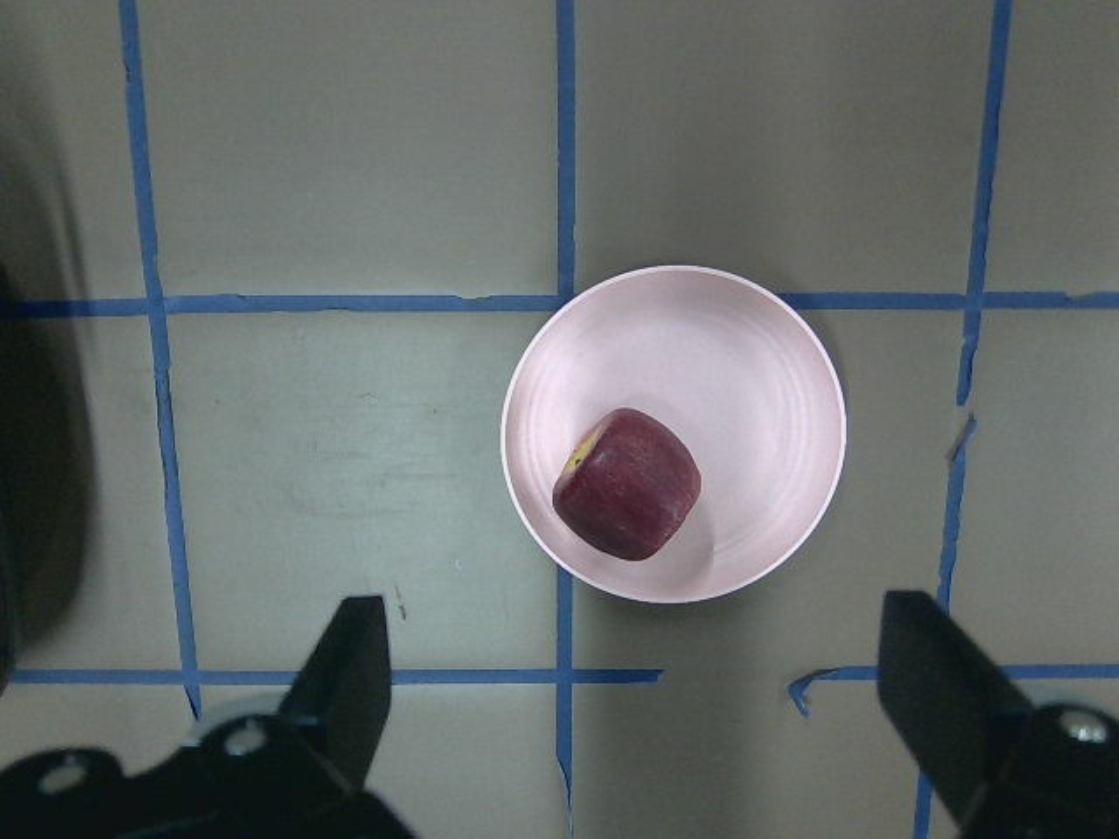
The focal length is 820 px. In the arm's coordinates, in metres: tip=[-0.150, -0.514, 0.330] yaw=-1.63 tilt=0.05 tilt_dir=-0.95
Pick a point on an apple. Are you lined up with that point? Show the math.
Apple: pixel (626, 485)
Spot straight below the gripper: (586, 385)
Error right in the image: about 0.017 m
Error up in the image: about -0.041 m
Image right, in the arm's axes = (cos(yaw), sin(yaw)) = (cos(-1.63), sin(-1.63)) = (-0.059, -0.998)
Image up, in the arm's axes = (-sin(yaw), cos(yaw)) = (0.998, -0.059)
Move = error right * image right + error up * image up = 0.017 * (-0.059, -0.998) + (-0.041) * (0.998, -0.059) = (-0.042, -0.015) m
Target = tip + move = (-0.150, -0.514) + (-0.042, -0.015) = (-0.192, -0.529) m
Distance to move = sqrt((-0.042)^2 + (-0.015)^2) = 0.045 m
Lined up (within 0.02 m)? 0.045 >= 0.02, so no
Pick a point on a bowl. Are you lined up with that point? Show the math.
Bowl: pixel (689, 345)
Spot straight below the gripper: (586, 385)
Error right in the image: about 0.061 m
Error up in the image: about 0.022 m
Image right, in the arm's axes = (cos(yaw), sin(yaw)) = (cos(-1.63), sin(-1.63)) = (-0.059, -0.998)
Image up, in the arm's axes = (-sin(yaw), cos(yaw)) = (0.998, -0.059)
Move = error right * image right + error up * image up = 0.061 * (-0.059, -0.998) + 0.022 * (0.998, -0.059) = (0.018, -0.062) m
Target = tip + move = (-0.150, -0.514) + (0.018, -0.062) = (-0.132, -0.576) m
Distance to move = sqrt(0.018^2 + (-0.062)^2) = 0.065 m
Lined up (within 0.02 m)? 0.065 >= 0.02, so no
